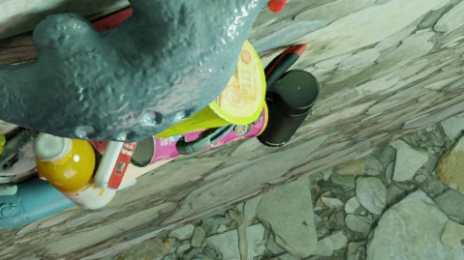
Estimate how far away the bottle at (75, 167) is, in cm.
105.0
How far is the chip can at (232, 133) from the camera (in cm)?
116.7
